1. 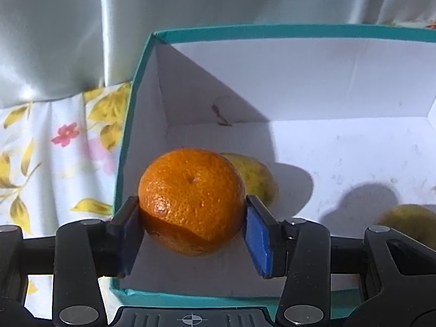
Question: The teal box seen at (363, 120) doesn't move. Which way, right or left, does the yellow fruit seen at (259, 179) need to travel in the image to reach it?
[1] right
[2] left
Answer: 1

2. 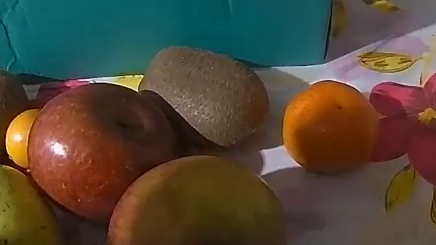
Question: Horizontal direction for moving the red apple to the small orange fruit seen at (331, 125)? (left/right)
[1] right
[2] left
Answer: 1

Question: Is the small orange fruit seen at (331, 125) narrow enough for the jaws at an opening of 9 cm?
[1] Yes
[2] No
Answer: 1

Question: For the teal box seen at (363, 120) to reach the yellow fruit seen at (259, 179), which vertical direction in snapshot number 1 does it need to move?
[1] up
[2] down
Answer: 2

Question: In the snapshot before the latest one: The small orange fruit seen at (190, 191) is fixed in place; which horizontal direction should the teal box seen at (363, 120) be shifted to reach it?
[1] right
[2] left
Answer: 2

